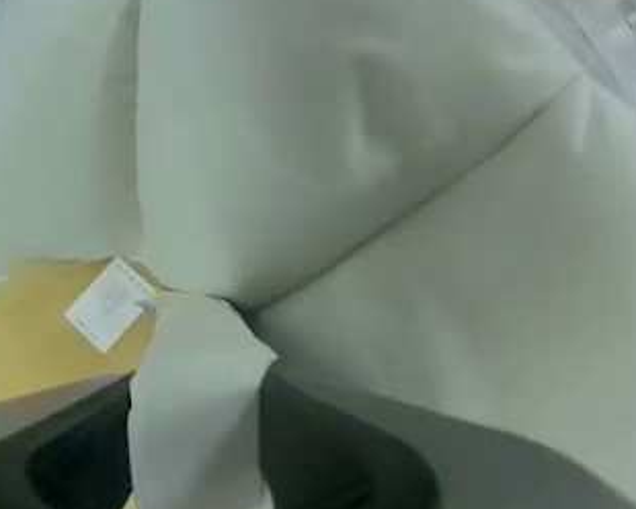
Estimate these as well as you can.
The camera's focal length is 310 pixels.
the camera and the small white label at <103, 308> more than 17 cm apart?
yep
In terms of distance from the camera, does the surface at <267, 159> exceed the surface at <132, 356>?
nope
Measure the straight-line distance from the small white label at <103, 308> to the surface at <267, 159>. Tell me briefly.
Just about 26.0 cm.
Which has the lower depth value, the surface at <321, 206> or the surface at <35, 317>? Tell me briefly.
The nearer one is the surface at <321, 206>.
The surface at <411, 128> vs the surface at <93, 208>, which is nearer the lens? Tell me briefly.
Going with the surface at <411, 128>.
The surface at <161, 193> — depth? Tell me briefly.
21.0 cm.
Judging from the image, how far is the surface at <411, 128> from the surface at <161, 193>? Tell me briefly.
They're about 17.7 cm apart.
